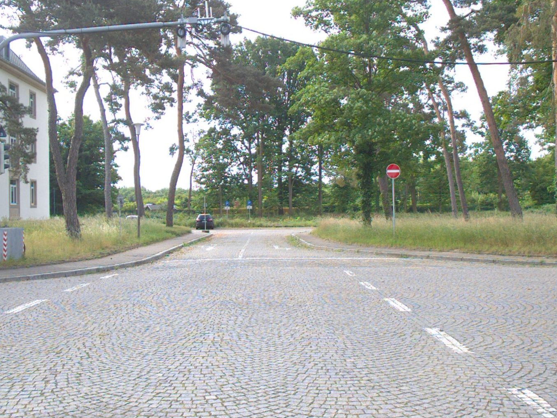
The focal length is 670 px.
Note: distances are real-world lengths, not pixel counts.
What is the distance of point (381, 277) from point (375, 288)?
245 centimetres

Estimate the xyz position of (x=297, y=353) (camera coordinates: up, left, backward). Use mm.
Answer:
(-1504, -213, -7264)

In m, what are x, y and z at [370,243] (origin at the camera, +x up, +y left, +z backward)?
(-1.41, -4.00, -29.04)

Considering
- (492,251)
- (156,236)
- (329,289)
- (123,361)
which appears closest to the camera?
(123,361)

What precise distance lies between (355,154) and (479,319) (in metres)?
25.2

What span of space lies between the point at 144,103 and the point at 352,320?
1785 inches

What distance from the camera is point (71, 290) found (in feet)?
44.5

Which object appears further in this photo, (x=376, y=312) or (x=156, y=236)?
(x=156, y=236)

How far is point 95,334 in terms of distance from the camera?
8.45 m

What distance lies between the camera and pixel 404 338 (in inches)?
317

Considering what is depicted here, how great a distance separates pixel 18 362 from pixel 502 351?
5.23 metres

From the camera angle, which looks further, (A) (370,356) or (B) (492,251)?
(B) (492,251)

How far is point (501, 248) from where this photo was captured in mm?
23149

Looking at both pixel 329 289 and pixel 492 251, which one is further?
pixel 492 251

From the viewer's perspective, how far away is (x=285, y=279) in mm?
15269

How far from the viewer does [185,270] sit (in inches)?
718

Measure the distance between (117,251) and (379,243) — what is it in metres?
10.9

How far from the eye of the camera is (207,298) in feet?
38.9

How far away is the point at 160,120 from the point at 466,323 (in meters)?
46.3

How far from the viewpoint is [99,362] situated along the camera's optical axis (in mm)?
6843

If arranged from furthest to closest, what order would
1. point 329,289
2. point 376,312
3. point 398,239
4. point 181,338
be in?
point 398,239
point 329,289
point 376,312
point 181,338

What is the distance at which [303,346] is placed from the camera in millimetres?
7561

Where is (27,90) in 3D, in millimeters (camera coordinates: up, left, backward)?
(9049, 20213, -53010)
